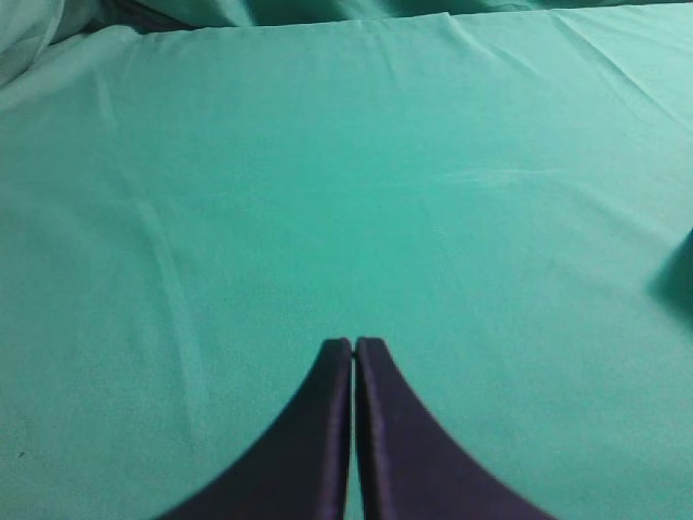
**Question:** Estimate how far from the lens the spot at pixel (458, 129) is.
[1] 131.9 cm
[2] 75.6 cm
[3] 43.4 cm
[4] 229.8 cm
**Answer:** 3

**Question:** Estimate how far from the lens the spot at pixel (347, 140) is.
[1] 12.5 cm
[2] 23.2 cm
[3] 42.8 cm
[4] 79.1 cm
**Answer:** 3

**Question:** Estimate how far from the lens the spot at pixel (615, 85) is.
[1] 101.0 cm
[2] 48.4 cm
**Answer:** 2

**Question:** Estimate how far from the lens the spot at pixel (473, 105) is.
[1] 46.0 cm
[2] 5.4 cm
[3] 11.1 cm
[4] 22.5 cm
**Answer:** 1

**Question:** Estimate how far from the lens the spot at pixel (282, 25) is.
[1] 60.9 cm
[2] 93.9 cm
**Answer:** 1

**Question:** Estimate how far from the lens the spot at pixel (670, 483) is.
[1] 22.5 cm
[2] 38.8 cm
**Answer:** 1

